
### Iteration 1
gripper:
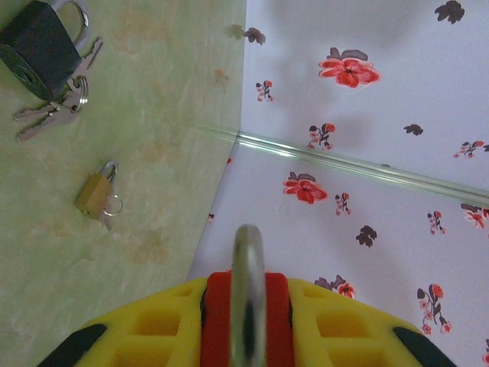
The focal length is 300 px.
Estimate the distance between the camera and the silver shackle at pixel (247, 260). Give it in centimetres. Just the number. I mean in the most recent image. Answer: 6.3

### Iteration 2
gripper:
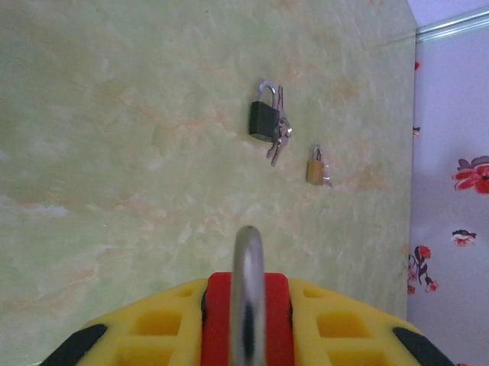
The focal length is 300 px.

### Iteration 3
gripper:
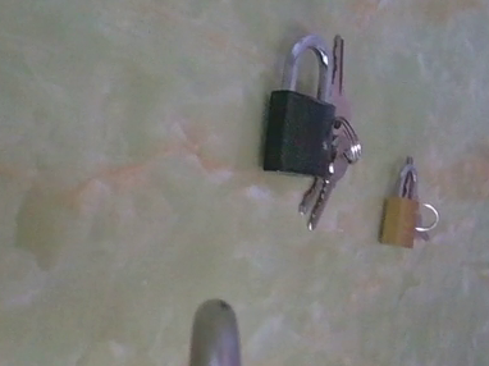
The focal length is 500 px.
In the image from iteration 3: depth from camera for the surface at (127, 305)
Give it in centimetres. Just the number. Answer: 14.2
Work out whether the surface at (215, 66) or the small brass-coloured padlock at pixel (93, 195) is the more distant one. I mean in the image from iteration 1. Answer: surface at (215, 66)
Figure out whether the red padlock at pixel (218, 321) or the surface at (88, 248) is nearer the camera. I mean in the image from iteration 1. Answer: red padlock at pixel (218, 321)
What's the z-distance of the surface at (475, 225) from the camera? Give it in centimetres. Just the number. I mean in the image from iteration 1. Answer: 77.9
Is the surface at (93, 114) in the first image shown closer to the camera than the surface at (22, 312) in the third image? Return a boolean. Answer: false
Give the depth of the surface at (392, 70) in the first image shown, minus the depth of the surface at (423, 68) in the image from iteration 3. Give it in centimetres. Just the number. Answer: 28.5
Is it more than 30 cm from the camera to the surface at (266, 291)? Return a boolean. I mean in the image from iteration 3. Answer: false
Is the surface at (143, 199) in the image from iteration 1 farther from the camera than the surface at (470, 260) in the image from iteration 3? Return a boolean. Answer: false
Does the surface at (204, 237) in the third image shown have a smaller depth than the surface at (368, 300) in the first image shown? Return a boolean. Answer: true
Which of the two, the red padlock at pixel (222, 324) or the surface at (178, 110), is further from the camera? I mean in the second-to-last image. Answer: surface at (178, 110)
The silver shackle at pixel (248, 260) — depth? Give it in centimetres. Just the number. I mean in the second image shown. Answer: 6.1
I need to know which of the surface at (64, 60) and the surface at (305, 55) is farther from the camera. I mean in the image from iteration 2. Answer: surface at (305, 55)
